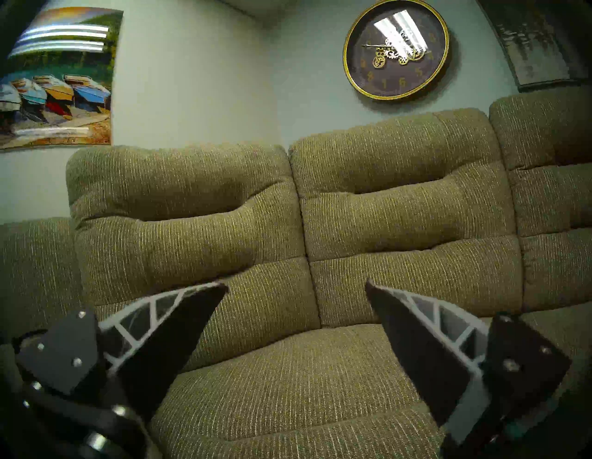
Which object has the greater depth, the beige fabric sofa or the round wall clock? The round wall clock is further.
